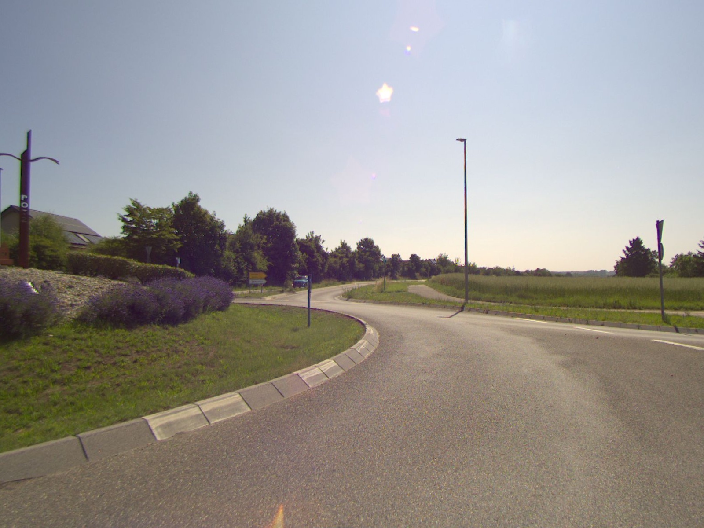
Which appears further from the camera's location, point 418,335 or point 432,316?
point 432,316

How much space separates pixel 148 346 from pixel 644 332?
1280 centimetres

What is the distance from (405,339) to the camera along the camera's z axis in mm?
9364

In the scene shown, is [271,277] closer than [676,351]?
No

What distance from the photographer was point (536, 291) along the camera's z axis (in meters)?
27.5

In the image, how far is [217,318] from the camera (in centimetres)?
965

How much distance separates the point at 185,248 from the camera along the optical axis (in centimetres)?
4062

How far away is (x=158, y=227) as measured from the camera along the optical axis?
37400mm

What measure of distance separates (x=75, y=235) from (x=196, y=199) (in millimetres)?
16798

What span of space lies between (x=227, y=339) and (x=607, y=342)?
8.08 metres

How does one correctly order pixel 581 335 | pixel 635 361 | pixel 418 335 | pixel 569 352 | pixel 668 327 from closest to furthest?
pixel 635 361, pixel 569 352, pixel 418 335, pixel 581 335, pixel 668 327

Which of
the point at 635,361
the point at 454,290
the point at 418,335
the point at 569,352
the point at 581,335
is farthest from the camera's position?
the point at 454,290

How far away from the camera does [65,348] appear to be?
5.99 m

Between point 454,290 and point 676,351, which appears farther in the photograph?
point 454,290

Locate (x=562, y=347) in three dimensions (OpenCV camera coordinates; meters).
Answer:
(4.11, 1.58, 8.53)

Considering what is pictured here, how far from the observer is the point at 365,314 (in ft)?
48.9

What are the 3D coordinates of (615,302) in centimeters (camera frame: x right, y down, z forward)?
(1442, 203, 2392)

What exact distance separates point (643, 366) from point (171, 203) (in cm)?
4234

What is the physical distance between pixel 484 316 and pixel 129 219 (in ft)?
109

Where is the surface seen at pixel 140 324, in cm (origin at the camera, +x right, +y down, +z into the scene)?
(-378, 103, 767)

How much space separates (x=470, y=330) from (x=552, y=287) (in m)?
18.4

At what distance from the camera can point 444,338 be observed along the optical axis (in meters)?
9.41

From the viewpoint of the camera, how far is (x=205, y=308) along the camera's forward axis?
9830 mm
